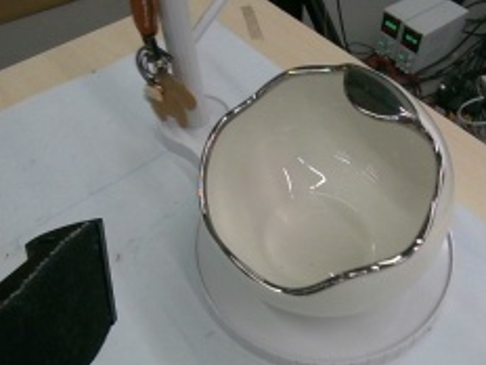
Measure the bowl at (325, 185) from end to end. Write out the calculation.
Real size: about 12.6 cm
Edges: (200, 190), (451, 190)
Size in the image = 451 - 200 = 251 px
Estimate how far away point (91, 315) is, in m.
0.083
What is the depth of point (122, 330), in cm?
27.6
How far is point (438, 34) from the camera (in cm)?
132.6
